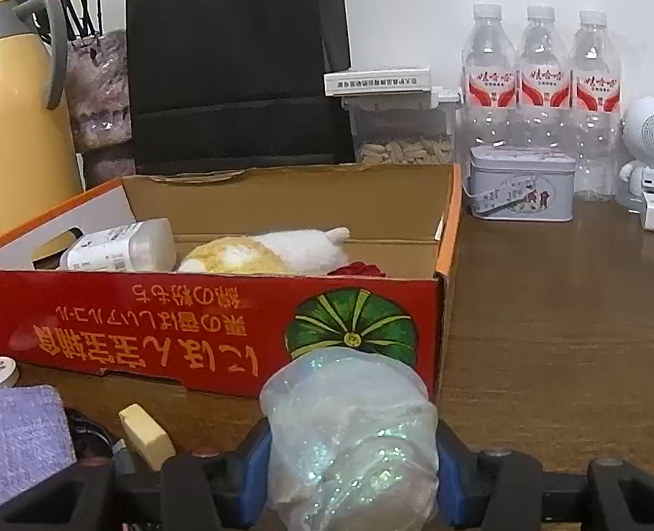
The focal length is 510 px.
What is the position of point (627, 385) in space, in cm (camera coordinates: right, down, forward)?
(15.4, 6.0, 22.4)

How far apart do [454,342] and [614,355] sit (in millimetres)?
94

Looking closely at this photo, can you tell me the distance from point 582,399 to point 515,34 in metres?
0.46

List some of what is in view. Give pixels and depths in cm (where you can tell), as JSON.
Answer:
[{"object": "clear crinkled plastic bag", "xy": [353, 444]}, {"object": "yellow-and-white plush toy", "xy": [261, 252], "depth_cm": 28.3}]

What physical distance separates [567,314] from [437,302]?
0.15 meters

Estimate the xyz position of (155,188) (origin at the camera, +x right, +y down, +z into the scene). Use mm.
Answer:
(-165, -75, 469)

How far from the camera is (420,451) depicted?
0.11 metres

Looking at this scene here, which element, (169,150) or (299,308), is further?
(169,150)

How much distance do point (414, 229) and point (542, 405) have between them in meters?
0.22

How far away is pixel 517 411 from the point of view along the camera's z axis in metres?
0.22

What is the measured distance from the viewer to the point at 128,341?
25.2 centimetres

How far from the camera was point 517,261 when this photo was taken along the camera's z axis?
380 millimetres

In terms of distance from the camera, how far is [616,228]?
44.2 centimetres

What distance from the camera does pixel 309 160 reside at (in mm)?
528

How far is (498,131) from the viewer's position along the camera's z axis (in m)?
0.52

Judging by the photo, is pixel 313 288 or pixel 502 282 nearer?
pixel 313 288

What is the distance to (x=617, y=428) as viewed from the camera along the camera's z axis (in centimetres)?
19.8

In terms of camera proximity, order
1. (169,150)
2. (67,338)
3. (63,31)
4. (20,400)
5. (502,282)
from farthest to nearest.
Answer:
(169,150) → (63,31) → (502,282) → (67,338) → (20,400)
